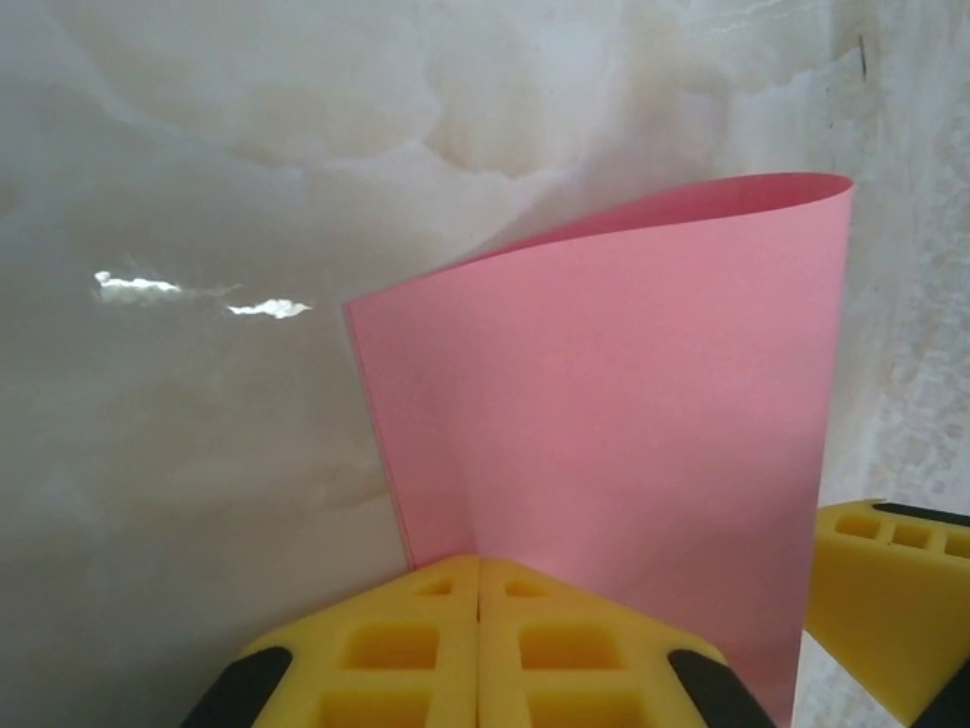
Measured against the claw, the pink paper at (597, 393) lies right.
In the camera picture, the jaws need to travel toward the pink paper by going up.
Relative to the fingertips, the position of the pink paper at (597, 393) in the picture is higher.
